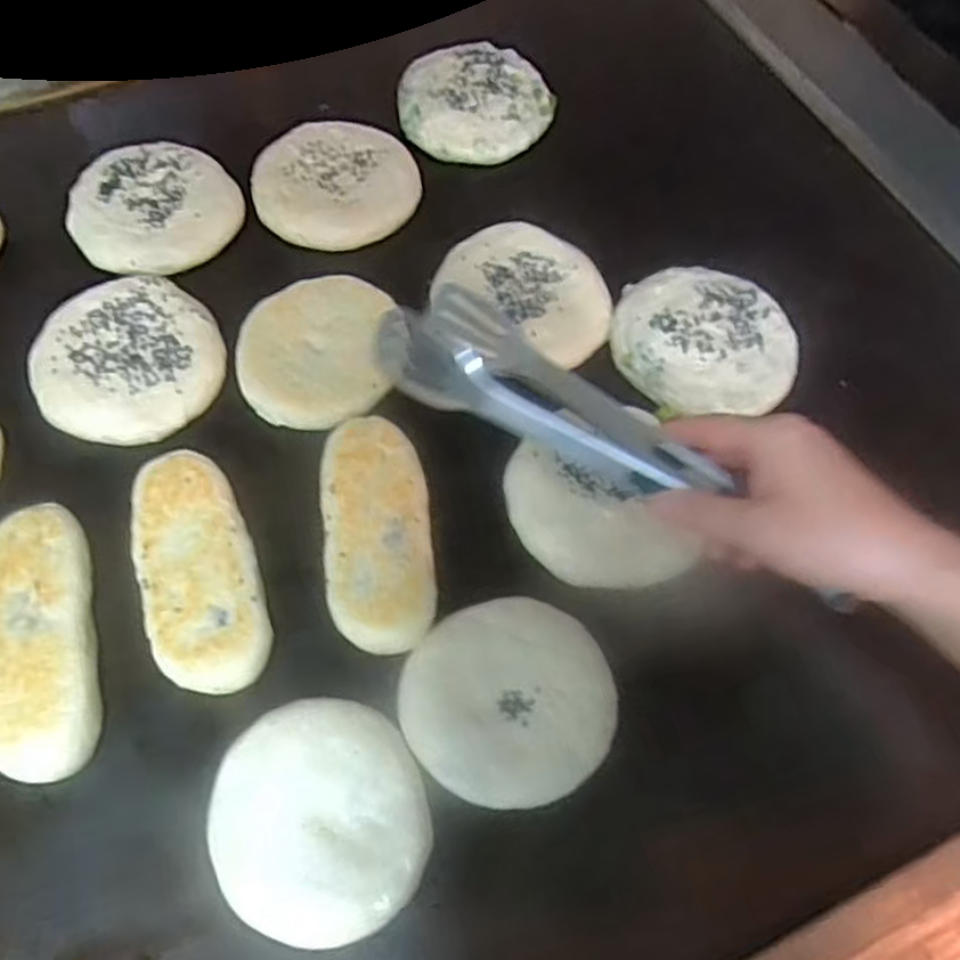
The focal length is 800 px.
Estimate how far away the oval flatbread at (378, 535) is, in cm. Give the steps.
Edges: (371, 414), (387, 655)
Physical size ≈ 14.2 cm
Size in the image = √((387 − 371)² + (655 − 414)²) = 242 px
Depth = focal length × physical size ÷ size in the image = 800 × 14.2 ÷ 242 = 46.9 cm
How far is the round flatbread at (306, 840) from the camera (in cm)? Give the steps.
Edges: (320, 698), (320, 950)
Physical size ≈ 12.9 cm
Size in the image = 950 − 698 = 252 px
Depth = focal length × physical size ÷ size in the image = 800 × 12.9 ÷ 252 = 41.0 cm
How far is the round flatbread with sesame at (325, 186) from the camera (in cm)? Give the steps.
Edges: (249, 186), (422, 186)
Physical size ≈ 13.2 cm
Size in the image = 422 − 249 = 173 px
Depth = focal length × physical size ÷ size in the image = 800 × 13.2 ÷ 173 = 61.0 cm
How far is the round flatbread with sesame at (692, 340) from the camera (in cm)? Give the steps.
Edges: (609, 340), (799, 342)
Physical size ≈ 13.0 cm
Size in the image = √((799 − 609)² + (342 − 340)²) = 190 px
Depth = focal length × physical size ÷ size in the image = 800 × 13.0 ÷ 190 = 54.7 cm
